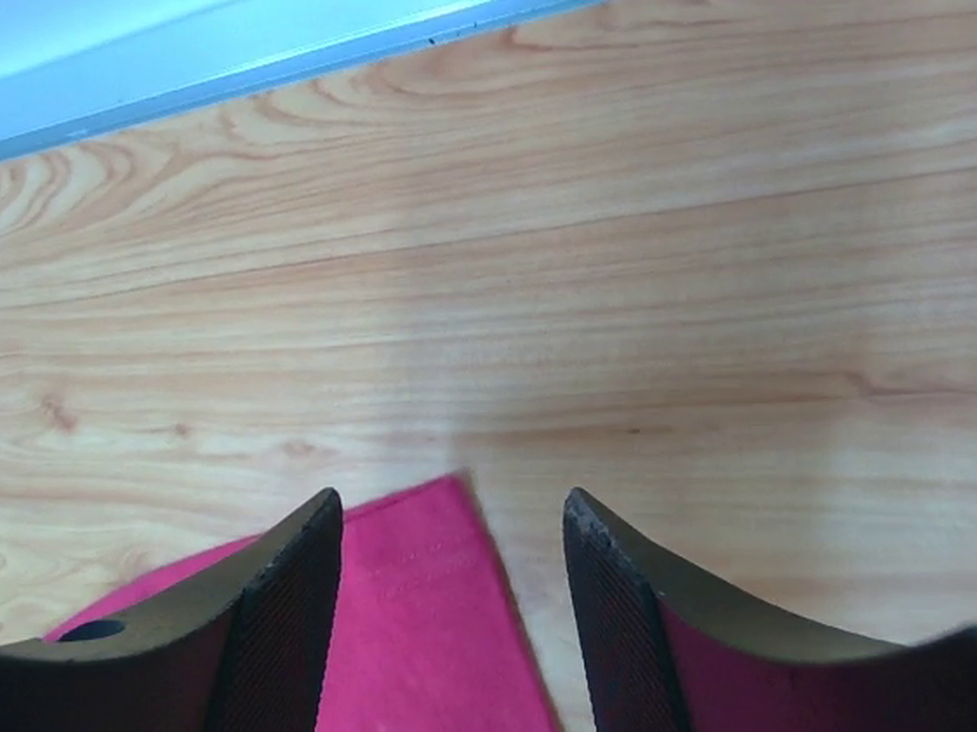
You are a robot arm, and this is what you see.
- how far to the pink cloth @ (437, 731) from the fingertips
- Close to 3.0 inches.
